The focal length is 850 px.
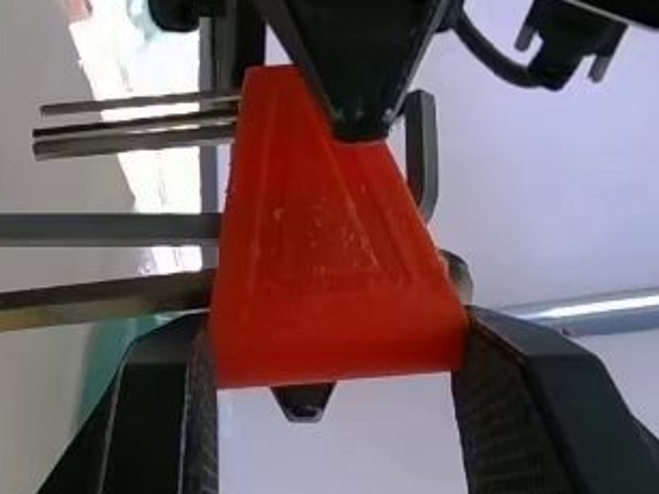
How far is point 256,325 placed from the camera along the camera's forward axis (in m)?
0.095

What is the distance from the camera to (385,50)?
9.3 centimetres

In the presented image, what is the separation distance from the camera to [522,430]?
7.6 centimetres

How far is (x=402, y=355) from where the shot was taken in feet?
0.312

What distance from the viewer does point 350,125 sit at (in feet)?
0.317

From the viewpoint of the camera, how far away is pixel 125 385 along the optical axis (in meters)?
0.074

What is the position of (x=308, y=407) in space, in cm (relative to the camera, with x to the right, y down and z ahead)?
(-0.4, 2.5, 13.2)

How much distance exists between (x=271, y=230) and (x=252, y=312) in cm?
1.3

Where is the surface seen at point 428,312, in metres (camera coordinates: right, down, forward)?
(0.011, 0.007, 0.095)

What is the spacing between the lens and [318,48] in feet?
0.303

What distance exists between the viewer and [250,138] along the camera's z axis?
0.382ft

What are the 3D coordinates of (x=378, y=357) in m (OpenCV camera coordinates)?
(0.005, 0.012, 0.095)

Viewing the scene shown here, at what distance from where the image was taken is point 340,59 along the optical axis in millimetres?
93
